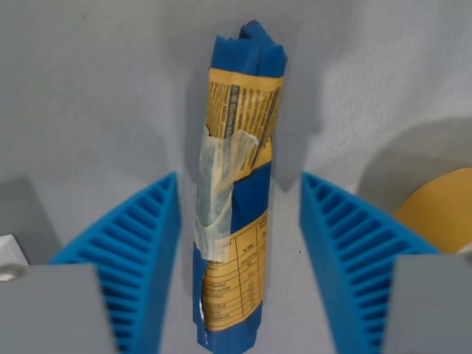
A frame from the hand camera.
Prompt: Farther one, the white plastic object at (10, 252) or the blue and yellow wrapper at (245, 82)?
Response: The white plastic object

